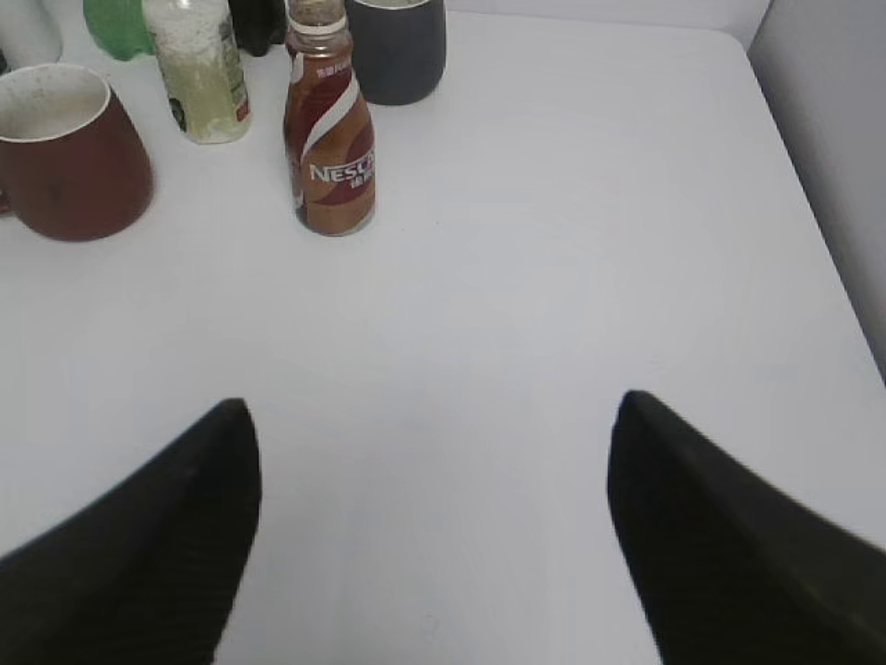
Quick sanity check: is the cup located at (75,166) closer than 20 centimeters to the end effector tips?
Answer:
No
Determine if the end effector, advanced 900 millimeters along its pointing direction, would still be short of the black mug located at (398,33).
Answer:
No
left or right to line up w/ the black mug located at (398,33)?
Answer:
left
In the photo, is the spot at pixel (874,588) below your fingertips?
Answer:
Yes
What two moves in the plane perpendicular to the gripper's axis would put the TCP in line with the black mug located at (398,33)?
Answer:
Left: 2.2 centimeters and up: 4.9 centimeters
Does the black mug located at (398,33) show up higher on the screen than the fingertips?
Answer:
Yes
